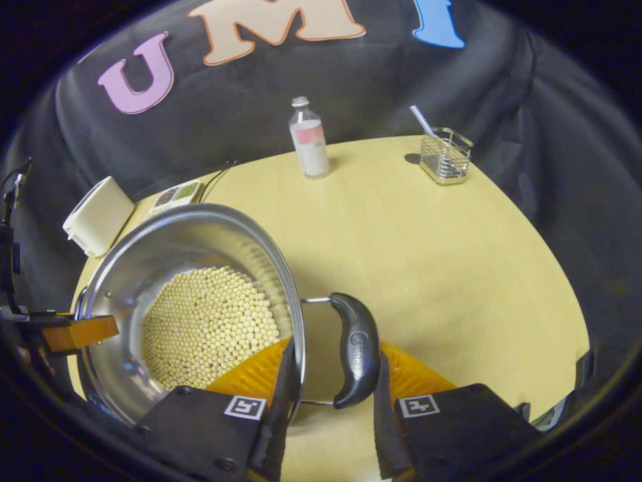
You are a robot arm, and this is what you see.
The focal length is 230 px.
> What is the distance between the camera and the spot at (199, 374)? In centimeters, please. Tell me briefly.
Looks like 15.4 centimetres.
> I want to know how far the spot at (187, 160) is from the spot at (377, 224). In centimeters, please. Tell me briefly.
58.9 centimetres or so.
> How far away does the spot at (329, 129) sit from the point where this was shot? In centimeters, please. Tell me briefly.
53.9 centimetres from the camera.
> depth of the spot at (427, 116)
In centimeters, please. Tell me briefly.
Approximately 49.1 centimetres.
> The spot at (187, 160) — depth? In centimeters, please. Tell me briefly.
About 56.0 centimetres from the camera.
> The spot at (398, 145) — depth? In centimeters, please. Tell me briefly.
Roughly 52.1 centimetres from the viewpoint.
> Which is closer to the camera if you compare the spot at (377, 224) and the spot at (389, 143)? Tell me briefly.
The spot at (377, 224) is in front.
